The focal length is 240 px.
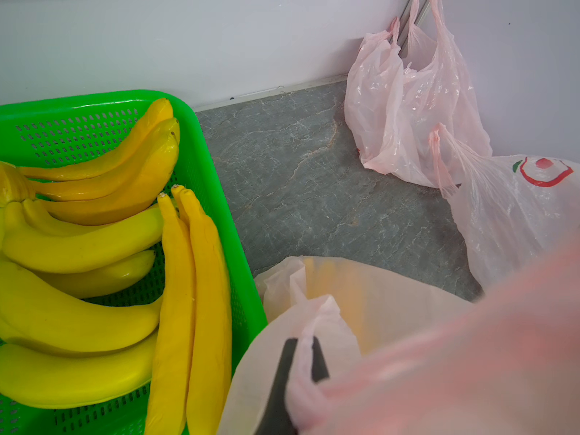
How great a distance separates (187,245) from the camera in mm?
251

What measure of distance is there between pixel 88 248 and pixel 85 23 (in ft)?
0.932

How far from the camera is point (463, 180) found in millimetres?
399

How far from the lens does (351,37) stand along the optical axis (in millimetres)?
536

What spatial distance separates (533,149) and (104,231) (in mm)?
705

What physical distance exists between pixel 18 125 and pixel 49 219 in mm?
116

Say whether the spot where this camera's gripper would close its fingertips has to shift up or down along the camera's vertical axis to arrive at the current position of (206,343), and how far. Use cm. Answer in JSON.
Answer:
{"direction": "down", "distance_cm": 5.2}

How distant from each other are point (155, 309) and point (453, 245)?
0.470 m

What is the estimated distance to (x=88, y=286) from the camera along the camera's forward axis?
0.255 meters

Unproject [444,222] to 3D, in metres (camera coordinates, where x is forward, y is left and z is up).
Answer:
(0.454, -0.291, -0.009)

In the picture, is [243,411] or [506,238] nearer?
[243,411]

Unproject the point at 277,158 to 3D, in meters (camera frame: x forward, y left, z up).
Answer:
(0.445, 0.022, 0.100)

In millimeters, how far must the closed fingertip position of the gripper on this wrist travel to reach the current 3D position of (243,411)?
67

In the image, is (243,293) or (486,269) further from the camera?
(486,269)

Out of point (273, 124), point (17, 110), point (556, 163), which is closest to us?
point (17, 110)

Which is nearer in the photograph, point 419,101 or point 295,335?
point 295,335

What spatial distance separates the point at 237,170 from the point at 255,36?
0.231 meters

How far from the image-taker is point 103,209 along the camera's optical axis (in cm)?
30.4

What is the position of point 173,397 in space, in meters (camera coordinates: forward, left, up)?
(0.188, 0.088, -0.127)

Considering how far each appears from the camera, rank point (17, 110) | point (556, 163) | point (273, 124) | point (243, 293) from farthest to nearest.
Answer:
point (273, 124) → point (556, 163) → point (17, 110) → point (243, 293)

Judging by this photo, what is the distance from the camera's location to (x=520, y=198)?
0.342m

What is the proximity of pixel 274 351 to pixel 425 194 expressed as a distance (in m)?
0.458

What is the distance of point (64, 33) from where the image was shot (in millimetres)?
317

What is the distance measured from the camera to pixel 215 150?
0.429 meters

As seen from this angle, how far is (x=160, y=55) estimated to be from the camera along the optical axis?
15.24 inches

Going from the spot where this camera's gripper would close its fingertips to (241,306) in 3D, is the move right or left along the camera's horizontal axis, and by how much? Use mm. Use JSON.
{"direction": "left", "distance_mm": 52}

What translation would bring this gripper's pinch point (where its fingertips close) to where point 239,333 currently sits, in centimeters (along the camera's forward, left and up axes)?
(16.3, 5.5, -6.5)
